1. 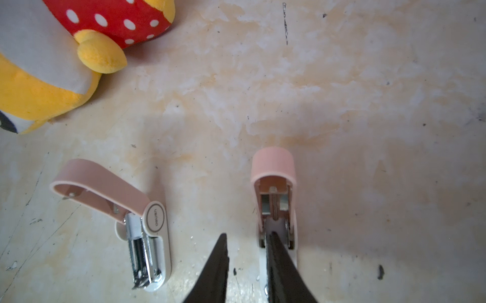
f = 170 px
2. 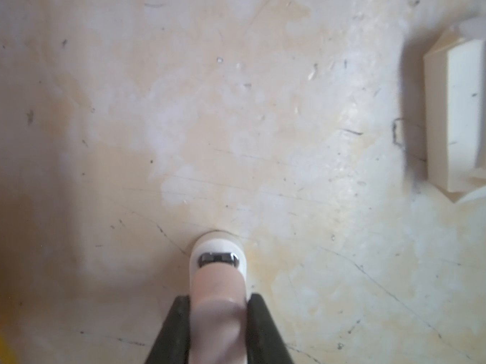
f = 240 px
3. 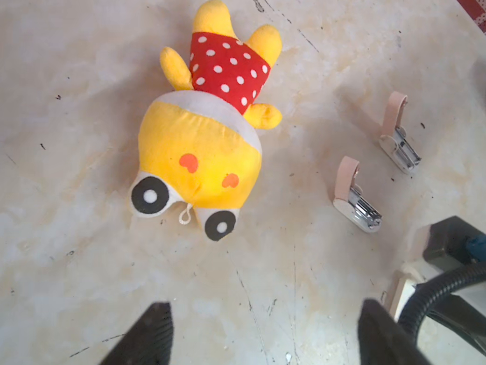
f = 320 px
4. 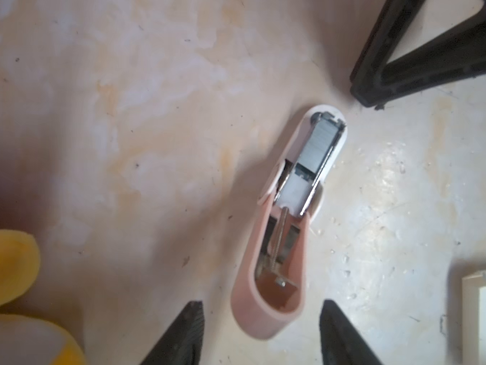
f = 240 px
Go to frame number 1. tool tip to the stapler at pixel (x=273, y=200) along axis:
1.4 cm
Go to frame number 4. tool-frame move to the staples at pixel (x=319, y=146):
right: 3.4 cm / up: 4.1 cm / forward: 6.6 cm
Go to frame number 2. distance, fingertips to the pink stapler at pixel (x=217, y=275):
1.5 cm
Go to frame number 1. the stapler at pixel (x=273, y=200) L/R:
right
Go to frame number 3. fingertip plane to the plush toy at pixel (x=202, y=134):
17.6 cm
